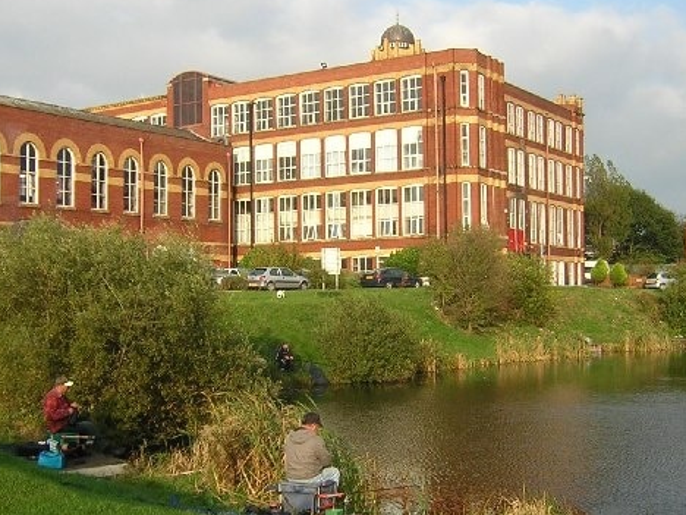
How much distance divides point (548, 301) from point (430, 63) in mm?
24224

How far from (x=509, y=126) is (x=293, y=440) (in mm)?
66436

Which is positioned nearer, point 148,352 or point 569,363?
point 148,352

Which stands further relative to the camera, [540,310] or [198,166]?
[198,166]

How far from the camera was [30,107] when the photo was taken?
5827 centimetres

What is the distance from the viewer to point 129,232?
25.6 m

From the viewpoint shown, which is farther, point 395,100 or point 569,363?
point 395,100

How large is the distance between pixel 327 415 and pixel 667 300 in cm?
3756

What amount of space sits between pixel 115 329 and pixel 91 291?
1.11 metres

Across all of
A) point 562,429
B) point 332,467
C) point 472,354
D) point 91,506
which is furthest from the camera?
point 472,354

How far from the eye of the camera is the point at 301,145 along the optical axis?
79.6 metres

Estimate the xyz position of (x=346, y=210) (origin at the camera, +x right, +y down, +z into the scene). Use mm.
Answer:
(272, -3465, 77321)

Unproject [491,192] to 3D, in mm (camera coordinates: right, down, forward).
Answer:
(10630, -4609, 74710)

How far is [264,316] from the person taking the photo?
1700 inches

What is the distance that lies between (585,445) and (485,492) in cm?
676

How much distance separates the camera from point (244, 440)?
61.7 ft

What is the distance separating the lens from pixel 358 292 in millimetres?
48257

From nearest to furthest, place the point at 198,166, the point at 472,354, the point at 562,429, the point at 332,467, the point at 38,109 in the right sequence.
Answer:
1. the point at 332,467
2. the point at 562,429
3. the point at 472,354
4. the point at 38,109
5. the point at 198,166

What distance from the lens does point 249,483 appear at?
1808 cm

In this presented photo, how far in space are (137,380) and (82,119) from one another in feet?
140

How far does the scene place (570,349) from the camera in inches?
2061

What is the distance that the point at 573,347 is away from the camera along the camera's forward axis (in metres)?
52.9

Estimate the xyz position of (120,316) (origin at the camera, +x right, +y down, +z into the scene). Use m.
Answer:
(-4.55, 1.20, 21.57)
